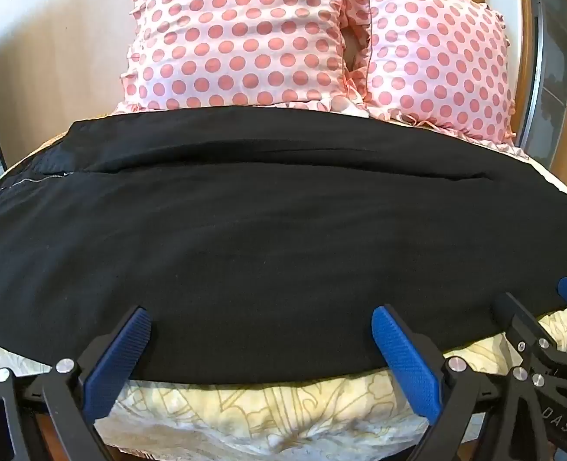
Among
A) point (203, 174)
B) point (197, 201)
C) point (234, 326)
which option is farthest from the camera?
point (203, 174)

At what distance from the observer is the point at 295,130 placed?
0.947 feet

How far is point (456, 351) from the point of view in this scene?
10.0 centimetres

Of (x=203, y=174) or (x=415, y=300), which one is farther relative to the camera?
(x=203, y=174)

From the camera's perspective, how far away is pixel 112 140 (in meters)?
0.29

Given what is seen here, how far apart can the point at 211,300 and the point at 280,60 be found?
44.9cm

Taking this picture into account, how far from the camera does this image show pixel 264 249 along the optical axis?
0.492 ft

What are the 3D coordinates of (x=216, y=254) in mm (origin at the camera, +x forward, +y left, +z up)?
(144, 37, -13)

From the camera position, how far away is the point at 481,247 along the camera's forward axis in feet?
0.52

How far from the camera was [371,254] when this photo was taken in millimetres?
149

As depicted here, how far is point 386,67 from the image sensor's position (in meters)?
0.44

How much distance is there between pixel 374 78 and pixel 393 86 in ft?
0.15

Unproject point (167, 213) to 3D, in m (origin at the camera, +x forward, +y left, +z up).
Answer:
(0.172, 0.080, 0.012)

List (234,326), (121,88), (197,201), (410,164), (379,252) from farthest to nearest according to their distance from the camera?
(121,88) > (410,164) > (197,201) > (379,252) > (234,326)

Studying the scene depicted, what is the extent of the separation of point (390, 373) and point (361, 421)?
0.02m

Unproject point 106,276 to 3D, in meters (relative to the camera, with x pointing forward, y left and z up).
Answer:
(0.121, 0.097, -0.025)

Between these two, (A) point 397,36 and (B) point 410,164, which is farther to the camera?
(A) point 397,36

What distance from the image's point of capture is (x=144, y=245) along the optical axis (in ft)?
0.47

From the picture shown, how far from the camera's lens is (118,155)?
230mm

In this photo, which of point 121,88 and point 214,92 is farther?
point 121,88

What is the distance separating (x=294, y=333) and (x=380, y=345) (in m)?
0.04

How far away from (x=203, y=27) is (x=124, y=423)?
1.840ft

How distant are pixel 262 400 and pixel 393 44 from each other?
59.0 centimetres
